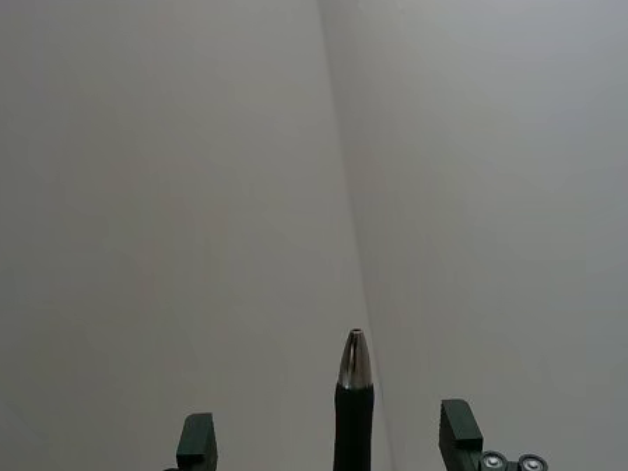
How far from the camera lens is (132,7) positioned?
71.1 cm

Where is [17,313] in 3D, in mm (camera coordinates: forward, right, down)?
(677, -368, 98)

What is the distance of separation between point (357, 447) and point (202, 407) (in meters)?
0.650

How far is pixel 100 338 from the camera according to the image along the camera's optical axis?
71.4 centimetres

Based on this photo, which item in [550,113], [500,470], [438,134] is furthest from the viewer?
[438,134]

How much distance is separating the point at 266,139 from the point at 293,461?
487 mm

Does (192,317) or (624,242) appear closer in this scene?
(624,242)

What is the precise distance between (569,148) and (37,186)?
23.44 inches

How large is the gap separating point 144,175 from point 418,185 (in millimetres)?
355

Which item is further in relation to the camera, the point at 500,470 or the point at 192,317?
the point at 192,317

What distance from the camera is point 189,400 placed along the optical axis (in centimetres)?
76.3

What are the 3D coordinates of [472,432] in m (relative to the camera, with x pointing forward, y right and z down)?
(0.141, 0.041, 0.052)

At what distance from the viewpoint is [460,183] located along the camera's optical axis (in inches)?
21.62

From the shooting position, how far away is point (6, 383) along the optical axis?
676mm

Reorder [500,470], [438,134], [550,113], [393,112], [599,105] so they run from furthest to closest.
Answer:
[393,112] > [438,134] > [550,113] > [599,105] > [500,470]

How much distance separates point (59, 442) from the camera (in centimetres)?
70.2

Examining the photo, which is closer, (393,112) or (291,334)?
(393,112)

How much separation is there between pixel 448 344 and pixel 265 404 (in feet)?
1.016

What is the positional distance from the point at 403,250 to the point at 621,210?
0.344 m

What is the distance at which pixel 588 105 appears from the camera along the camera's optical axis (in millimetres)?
384

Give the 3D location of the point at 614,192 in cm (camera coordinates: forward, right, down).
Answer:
(37.7, 20.6, -3.0)

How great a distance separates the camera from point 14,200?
67.1 cm

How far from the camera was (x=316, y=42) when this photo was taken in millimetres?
805
